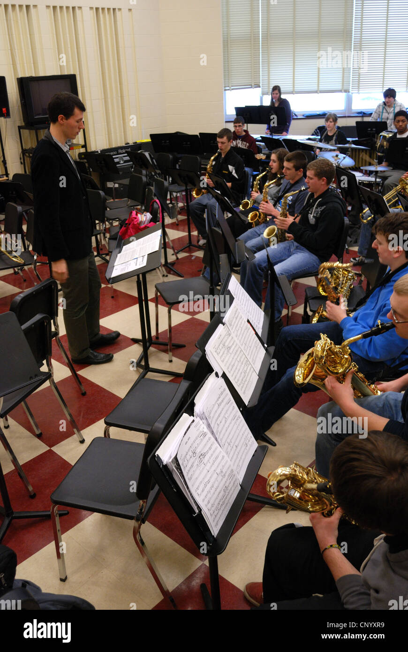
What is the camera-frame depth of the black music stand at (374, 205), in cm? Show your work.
Edges: (359, 185), (377, 220)
True size parallel to the image plane ≈ 33.1 cm
Size in the image = √((377 - 359)² + (220 - 185)²) = 39 px
Focal length ≈ 500 px
Depth = focal length × true size / size in the image = 500 × 33.1 / 39 = 424.4 cm
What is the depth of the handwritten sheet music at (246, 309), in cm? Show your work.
Edges: (232, 275), (260, 336)
True size parallel to the image plane ≈ 31.7 cm
Size in the image = √((260 - 232)² + (336 - 275)²) = 67 px
Depth = focal length × true size / size in the image = 500 × 31.7 / 67 = 236.6 cm
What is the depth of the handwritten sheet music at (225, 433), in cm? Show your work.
Edges: (203, 385), (246, 469)
True size parallel to the image plane ≈ 32.6 cm
Size in the image = √((246 - 203)² + (469 - 385)²) = 94 px
Depth = focal length × true size / size in the image = 500 × 32.6 / 94 = 173.4 cm
